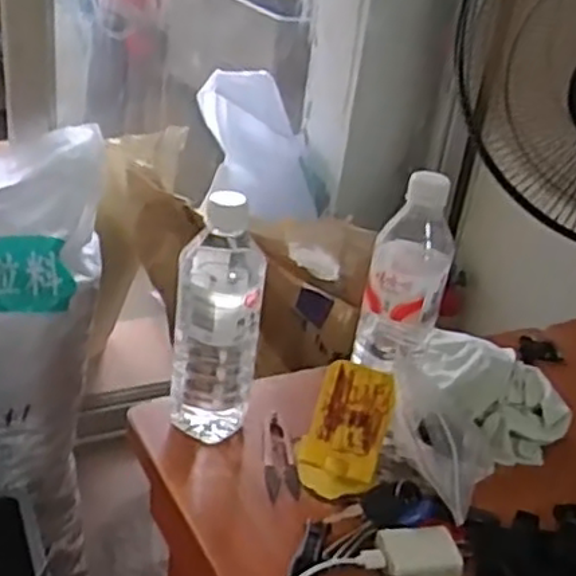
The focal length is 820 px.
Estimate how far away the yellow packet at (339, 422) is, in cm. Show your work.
Endpoints: (365, 366), (325, 500)
Real span ≈ 11.3 cm
Span in the image = sqrt((365 - 325)^2 + (500 - 366)^2) = 140 px
Distance from the camera = focal length * real span / span in the image = 820 * 11.3 / 140 = 66.2 cm
